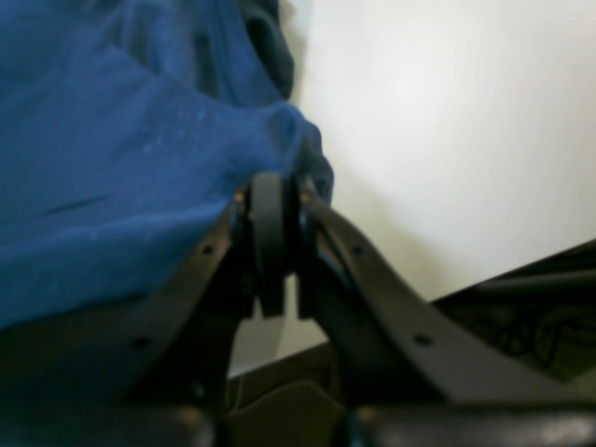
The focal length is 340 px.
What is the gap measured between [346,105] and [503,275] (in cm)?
17.5

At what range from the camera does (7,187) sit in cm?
17.3

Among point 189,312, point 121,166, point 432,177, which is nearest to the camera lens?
point 189,312

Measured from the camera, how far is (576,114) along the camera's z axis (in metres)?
0.32

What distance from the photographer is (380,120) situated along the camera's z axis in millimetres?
270

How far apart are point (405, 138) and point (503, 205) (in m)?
0.09

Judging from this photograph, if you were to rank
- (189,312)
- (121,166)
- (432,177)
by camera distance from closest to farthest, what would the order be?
(189,312), (121,166), (432,177)

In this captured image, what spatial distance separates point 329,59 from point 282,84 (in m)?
0.07

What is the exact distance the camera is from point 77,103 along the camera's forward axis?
0.627 ft

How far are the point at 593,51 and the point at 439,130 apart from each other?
226mm

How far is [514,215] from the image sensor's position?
0.899 ft

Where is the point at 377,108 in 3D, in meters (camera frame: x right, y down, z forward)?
(0.063, -0.092, 0.273)

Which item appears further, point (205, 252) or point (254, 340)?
point (254, 340)

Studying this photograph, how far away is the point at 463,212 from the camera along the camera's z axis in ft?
0.86

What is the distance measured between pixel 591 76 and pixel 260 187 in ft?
1.34

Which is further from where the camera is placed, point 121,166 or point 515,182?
point 515,182

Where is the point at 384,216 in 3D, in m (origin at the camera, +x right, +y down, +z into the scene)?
(0.062, -0.005, 0.248)

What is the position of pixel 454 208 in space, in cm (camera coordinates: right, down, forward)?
(11.9, -1.2, 26.3)

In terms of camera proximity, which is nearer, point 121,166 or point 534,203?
point 121,166

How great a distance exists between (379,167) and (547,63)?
0.22 metres

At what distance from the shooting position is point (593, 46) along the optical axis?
35.8 centimetres

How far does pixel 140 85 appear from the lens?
0.654ft

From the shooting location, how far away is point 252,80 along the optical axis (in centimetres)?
21.2
